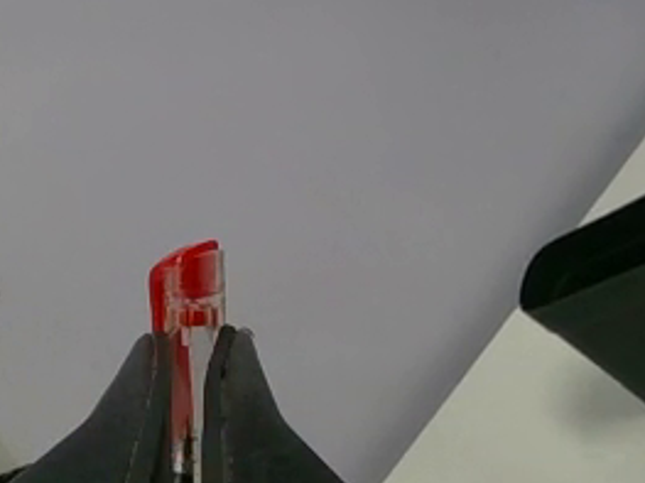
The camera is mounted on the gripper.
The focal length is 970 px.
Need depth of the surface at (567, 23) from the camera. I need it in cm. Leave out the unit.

71.9

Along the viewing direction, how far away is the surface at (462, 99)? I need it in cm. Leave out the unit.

70.1

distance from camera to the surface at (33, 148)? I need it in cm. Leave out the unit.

61.3

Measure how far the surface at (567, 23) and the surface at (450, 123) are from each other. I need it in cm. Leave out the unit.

11.6

